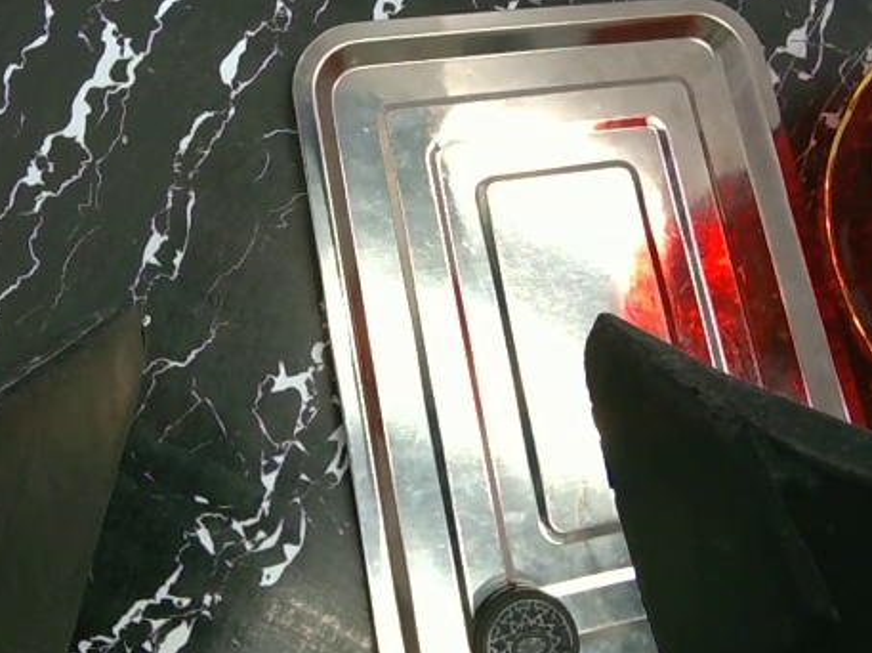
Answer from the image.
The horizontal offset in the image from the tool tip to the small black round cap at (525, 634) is 6.9 cm to the right.
